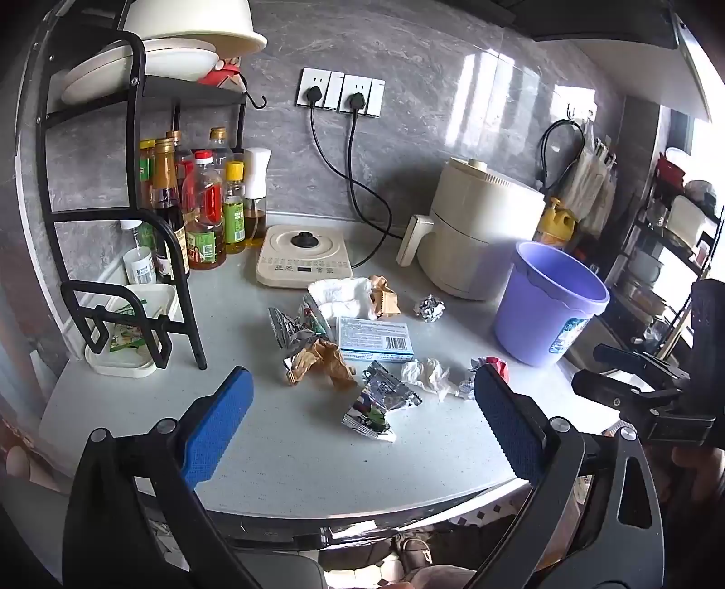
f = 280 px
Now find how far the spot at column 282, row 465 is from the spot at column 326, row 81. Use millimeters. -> 649
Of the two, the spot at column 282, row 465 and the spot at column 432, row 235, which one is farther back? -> spot at column 432, row 235
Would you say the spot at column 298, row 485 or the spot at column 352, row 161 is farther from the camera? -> spot at column 352, row 161
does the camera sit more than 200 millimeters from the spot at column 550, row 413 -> Yes
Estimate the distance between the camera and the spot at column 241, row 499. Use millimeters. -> 190
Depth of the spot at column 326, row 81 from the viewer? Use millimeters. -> 456
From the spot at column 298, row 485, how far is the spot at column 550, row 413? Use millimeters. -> 374
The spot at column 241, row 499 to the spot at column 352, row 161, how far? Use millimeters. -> 631
